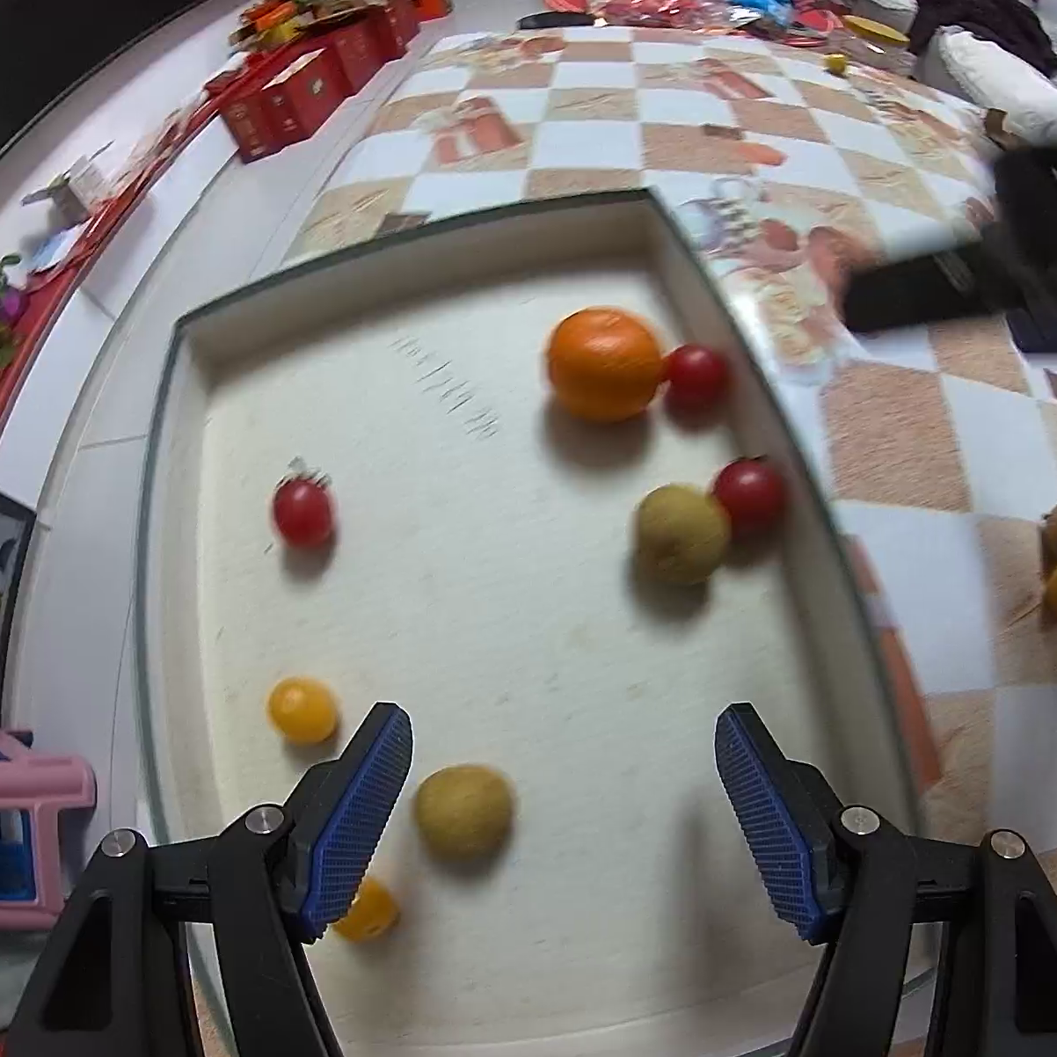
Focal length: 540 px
If the image is revealed gradually from the bottom up, which of the orange @ 604,365 or the yellow-green fruit @ 463,811 appears first?
the yellow-green fruit
Zoomed in at the bottom of this image and scrolling up, which of the orange @ 604,365 or the yellow-green fruit @ 463,811 comes into view first?
the yellow-green fruit
